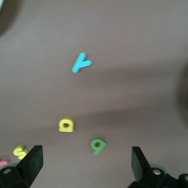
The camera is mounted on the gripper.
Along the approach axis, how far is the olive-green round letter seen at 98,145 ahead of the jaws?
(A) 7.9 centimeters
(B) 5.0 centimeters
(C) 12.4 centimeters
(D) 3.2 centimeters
C
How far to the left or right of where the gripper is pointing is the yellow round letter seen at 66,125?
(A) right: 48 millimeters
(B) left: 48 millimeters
B
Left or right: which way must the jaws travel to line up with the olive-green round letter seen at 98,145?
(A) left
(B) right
B
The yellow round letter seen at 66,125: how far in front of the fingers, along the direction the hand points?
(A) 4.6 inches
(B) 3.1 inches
A
